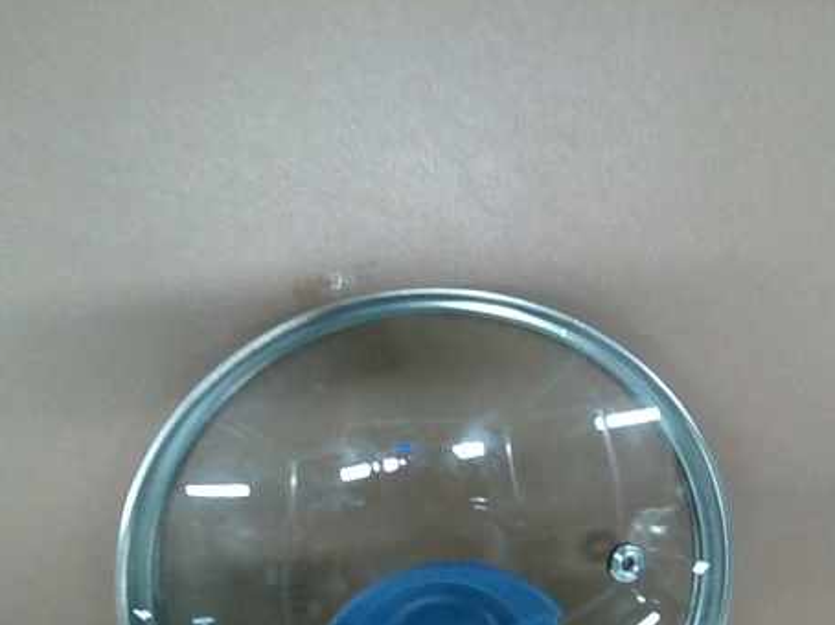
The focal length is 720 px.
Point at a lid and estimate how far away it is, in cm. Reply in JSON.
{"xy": [431, 502], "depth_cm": 20.1}
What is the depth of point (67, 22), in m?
0.17
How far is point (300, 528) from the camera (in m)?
0.20
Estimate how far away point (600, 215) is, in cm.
19.1
